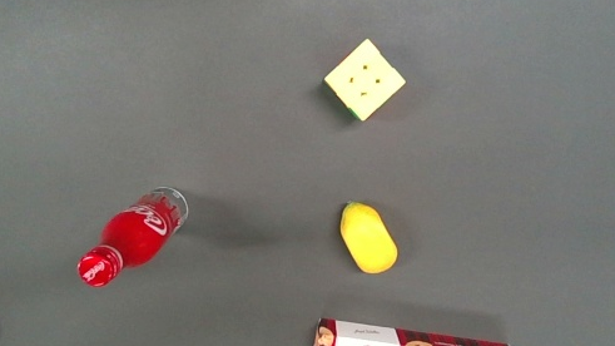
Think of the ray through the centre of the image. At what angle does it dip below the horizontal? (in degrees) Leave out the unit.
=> 80
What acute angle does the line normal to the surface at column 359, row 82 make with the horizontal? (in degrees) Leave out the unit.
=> 83
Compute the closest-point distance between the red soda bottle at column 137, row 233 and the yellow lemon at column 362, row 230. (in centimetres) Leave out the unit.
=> 16.6
